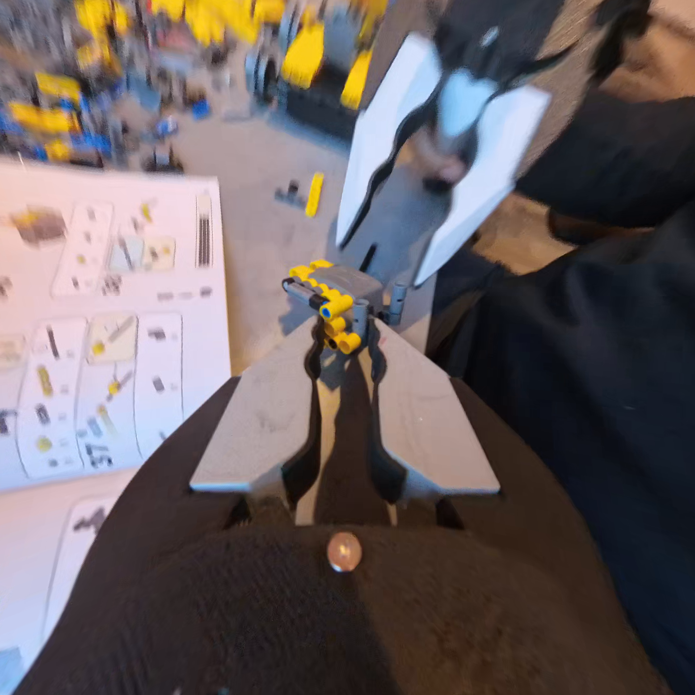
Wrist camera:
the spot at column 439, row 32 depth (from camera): 14.0 cm.
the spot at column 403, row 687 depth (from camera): 3.7 cm.
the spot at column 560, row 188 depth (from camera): 25.9 cm.
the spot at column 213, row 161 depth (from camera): 21.2 cm.
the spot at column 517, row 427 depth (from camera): 18.6 cm.
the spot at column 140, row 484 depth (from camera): 6.4 cm.
